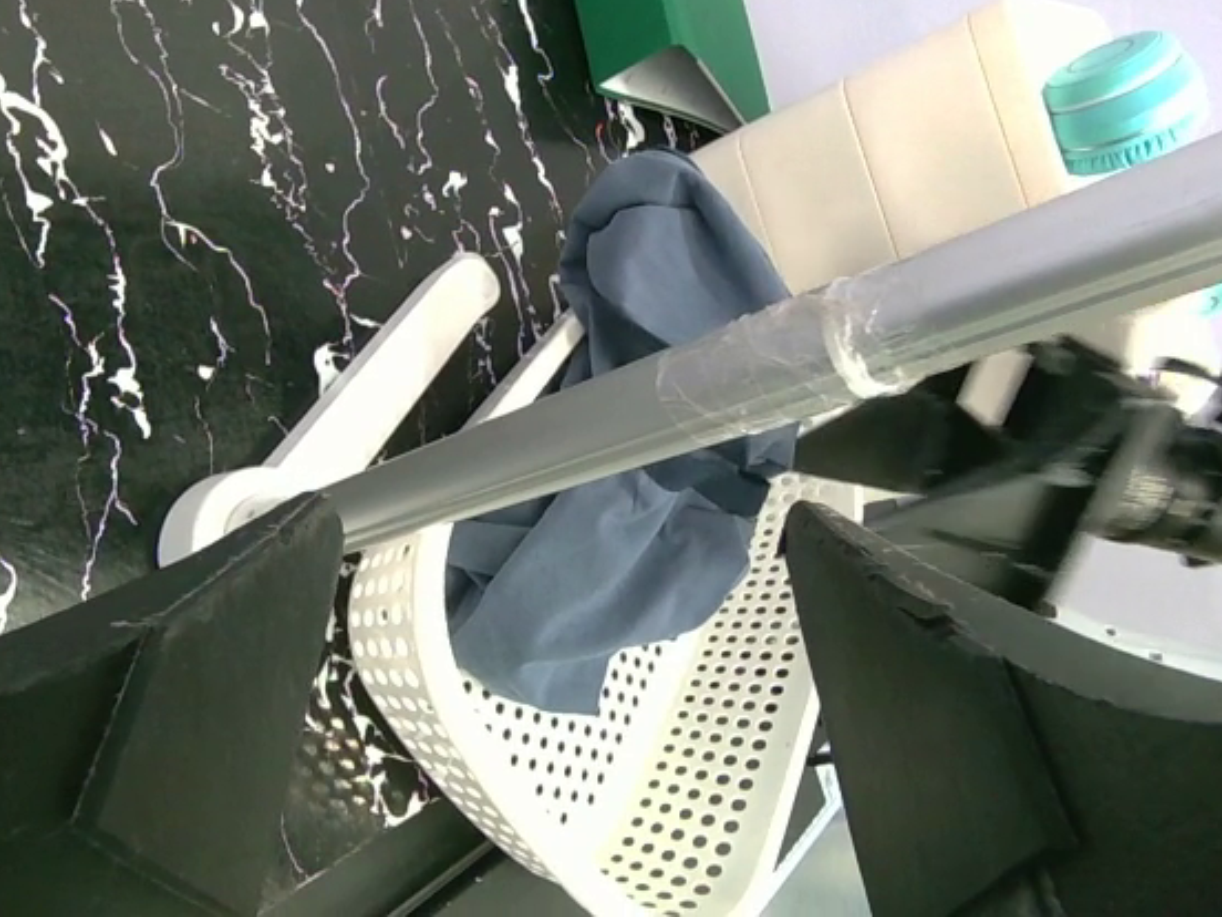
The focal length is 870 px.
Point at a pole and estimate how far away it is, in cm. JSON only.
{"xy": [1176, 224], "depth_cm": 12.7}
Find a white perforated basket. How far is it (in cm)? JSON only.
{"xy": [649, 805], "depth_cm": 43.0}
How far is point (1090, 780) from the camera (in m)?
0.065
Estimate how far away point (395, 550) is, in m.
0.341
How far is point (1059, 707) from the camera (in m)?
0.069
